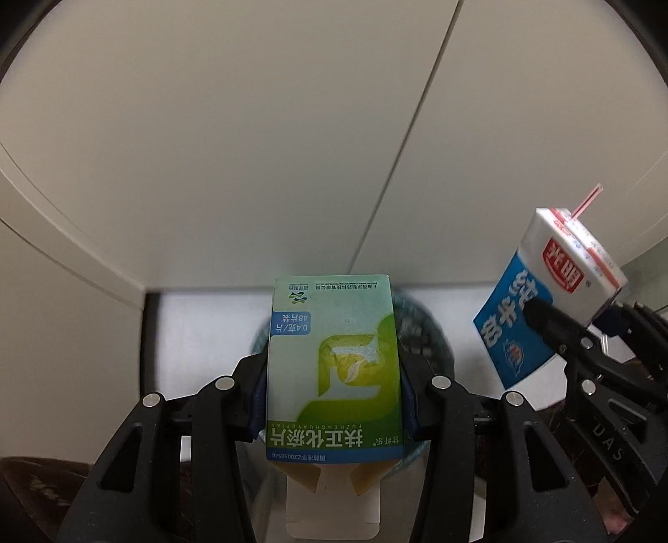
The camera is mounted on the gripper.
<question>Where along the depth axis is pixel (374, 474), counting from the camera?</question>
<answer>roughly 7.5 cm</answer>
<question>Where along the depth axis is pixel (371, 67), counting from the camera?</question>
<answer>roughly 11.2 cm</answer>
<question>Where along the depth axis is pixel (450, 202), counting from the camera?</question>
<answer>roughly 24.7 cm</answer>
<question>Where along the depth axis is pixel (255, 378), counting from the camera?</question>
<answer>roughly 8.1 cm</answer>
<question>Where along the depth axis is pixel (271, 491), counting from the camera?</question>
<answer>roughly 35.6 cm</answer>
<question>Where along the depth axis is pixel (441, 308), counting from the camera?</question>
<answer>roughly 61.6 cm</answer>
